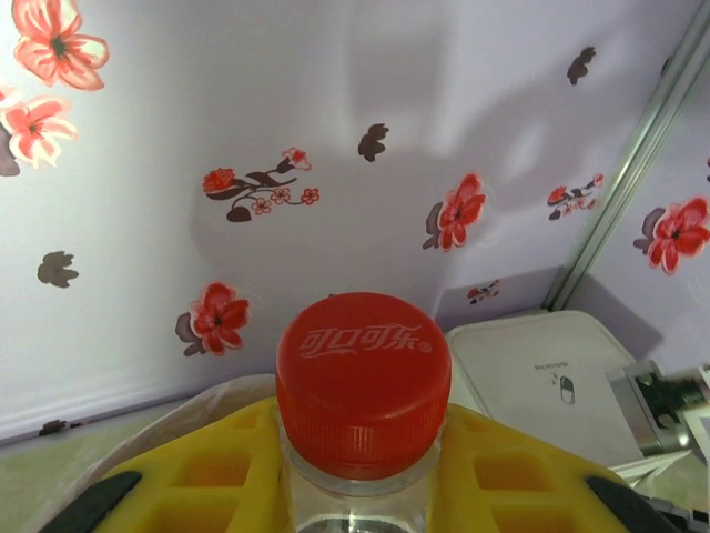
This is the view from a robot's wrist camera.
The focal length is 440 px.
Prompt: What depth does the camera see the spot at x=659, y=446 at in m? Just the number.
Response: 0.195

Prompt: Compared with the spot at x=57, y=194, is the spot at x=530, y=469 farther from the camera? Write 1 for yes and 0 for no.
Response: 0

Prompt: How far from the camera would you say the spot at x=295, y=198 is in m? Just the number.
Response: 0.467

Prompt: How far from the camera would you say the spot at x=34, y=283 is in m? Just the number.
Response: 0.408

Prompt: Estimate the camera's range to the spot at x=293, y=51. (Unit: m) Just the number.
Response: 0.376

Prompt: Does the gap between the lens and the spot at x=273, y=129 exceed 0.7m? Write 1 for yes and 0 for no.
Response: 0

